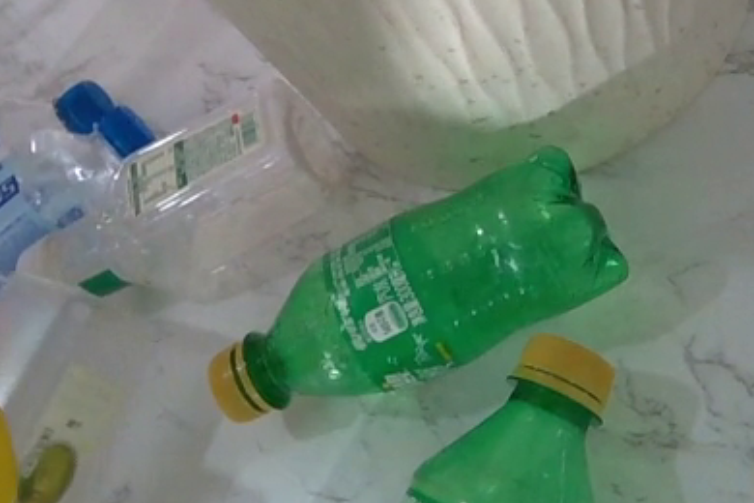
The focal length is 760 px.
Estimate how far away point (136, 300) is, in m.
0.389
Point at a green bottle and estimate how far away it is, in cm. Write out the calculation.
Pixel: (428, 291)
Opposite edges: (215, 398), (591, 207)
Span in pixels = sqrt((591 - 215)**2 + (398 - 207)**2) = 422 px
Real span ~ 15.7 cm
Depth = focal length * real span / span in pixels = 760 * 15.7 / 422 = 28.3 cm
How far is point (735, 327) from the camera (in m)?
0.264
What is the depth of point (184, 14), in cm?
51.5
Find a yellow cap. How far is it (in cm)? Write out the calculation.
Pixel: (557, 364)
Opposite edges: (525, 351), (610, 389)
Span in pixels = sqrt((610 - 525)**2 + (389 - 351)**2) = 93 px
Real span ~ 2.9 cm
Depth = focal length * real span / span in pixels = 760 * 2.9 / 93 = 23.7 cm
